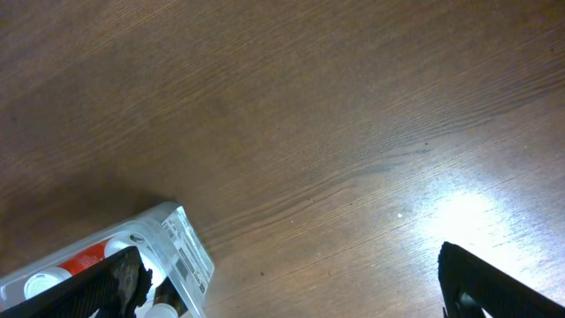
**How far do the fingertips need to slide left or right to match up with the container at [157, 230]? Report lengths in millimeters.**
left by 119

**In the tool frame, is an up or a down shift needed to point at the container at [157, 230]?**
down

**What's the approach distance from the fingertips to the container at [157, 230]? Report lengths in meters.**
0.149

